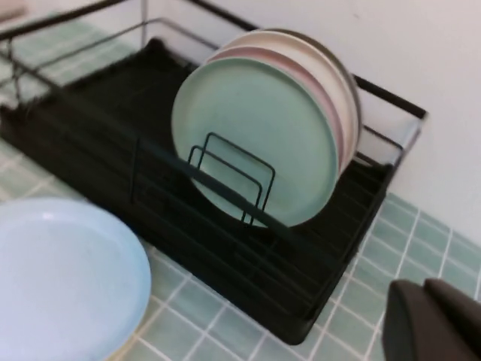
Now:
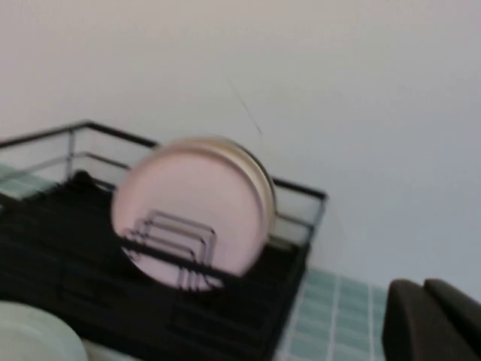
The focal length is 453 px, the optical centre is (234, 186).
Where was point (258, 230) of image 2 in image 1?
[332, 166]
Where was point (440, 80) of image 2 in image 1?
out of view
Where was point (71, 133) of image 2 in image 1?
out of view
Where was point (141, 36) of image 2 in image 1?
out of view
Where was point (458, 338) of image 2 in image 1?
on the gripper
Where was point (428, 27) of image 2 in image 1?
out of view
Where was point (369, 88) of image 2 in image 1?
out of view
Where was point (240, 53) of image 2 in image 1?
out of view
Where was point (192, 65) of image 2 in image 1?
out of view
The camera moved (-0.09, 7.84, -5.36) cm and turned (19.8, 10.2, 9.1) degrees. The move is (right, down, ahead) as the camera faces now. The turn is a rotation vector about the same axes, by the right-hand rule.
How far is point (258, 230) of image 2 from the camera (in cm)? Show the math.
Match in image 1: (332, 166)
Lens distortion: small
With the camera's turn undone = (332, 166) rotated by (-19.8, -10.2, -9.1) degrees = (260, 316)
Disparity in y = 316 - 230 = 86 px
Pixels from centre = 316 - 186 = 130 px
Depth = (focal length * move down - pixels from centre * move ahead) / disparity = (453 * 7.84 - 130 * (-5.36)) / 86 = (3551.52 - (-696.8)) / 86 = 4248.32 / 86 = 49.4 cm
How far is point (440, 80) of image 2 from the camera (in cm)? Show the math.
Match in image 1: out of view, so can't triangulate
Estimated depth ~ 57.7 cm
